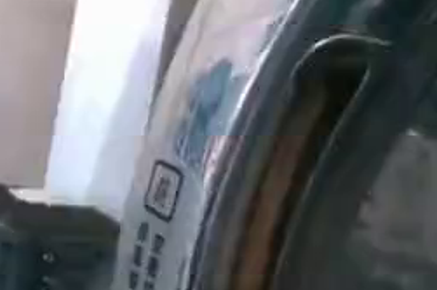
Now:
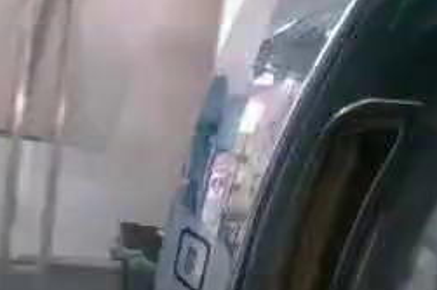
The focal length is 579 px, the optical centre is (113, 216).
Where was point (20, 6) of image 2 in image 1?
out of view
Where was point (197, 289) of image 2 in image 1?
moved
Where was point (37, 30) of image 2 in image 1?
out of view
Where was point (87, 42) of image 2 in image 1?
out of view
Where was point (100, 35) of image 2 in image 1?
out of view
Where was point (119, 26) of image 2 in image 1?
out of view
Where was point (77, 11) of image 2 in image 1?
out of view
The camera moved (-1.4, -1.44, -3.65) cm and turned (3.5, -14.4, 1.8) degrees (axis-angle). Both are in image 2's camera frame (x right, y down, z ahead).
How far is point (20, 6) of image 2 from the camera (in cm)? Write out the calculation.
Same point in image 1: out of view, so can't triangulate
Depth by eye ~ 125.2 cm
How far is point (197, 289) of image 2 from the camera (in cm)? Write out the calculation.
Same point in image 1: it moved, so can't triangulate
Depth by eye ~ 24.1 cm
